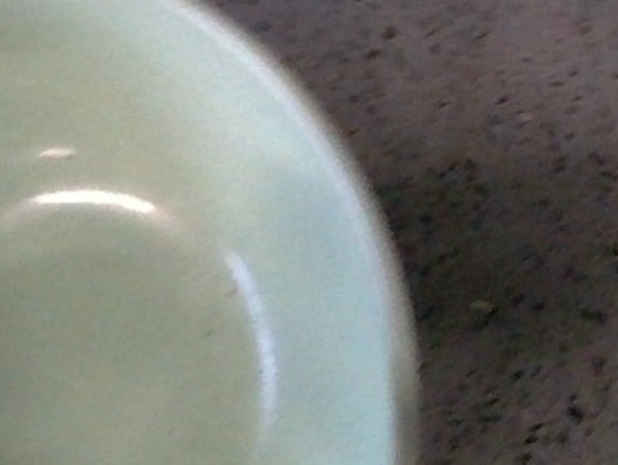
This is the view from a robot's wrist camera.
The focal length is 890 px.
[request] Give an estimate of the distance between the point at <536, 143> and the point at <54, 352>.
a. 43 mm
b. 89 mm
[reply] b
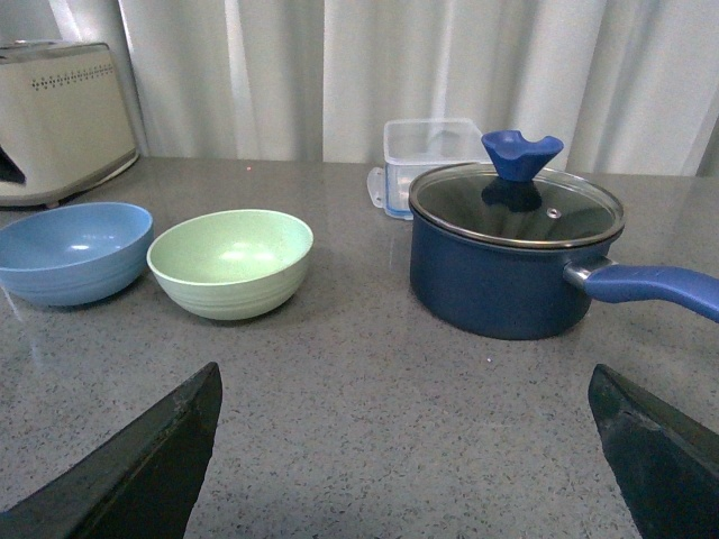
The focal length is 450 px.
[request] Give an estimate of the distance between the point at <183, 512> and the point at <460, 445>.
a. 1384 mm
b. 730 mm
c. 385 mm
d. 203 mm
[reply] d
